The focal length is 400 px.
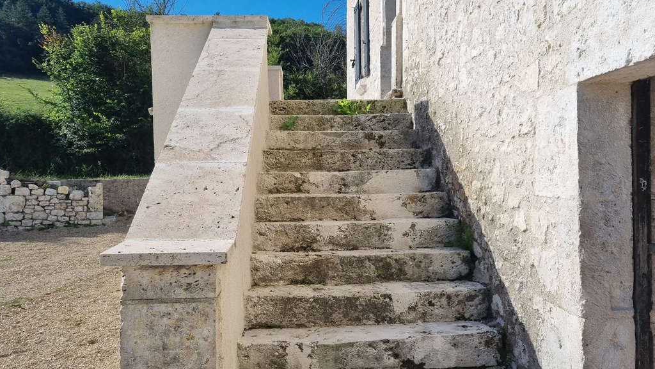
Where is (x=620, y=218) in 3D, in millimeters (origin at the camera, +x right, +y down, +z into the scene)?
(1073, 123, 1499)

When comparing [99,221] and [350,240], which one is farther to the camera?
[99,221]

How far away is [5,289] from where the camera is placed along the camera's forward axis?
15.9 ft

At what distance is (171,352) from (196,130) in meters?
1.12

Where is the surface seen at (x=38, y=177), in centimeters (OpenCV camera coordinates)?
(-783, -20, 1067)

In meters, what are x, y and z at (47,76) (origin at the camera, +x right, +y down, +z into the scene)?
(-17.50, -6.72, 24.57)

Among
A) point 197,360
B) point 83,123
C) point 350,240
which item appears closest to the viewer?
point 197,360

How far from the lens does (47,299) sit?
4440mm

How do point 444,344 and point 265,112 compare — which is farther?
point 265,112

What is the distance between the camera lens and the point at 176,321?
1.40m

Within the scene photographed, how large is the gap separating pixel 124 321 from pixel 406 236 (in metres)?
1.67

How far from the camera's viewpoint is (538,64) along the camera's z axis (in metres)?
1.73

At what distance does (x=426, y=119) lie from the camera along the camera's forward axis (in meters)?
3.21

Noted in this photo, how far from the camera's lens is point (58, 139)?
502 inches

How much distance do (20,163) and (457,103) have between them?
14214mm

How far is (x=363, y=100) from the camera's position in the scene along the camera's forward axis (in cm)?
389

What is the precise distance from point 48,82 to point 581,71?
28.0 m

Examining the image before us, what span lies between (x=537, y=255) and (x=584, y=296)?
283mm

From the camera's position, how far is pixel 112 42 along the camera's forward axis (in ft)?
44.9

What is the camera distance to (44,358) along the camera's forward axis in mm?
3023

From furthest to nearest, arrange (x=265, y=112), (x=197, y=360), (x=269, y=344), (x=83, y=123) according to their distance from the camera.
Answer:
(x=83, y=123) > (x=265, y=112) > (x=269, y=344) > (x=197, y=360)

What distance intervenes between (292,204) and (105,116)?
13.1 m

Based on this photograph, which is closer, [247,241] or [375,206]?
[247,241]
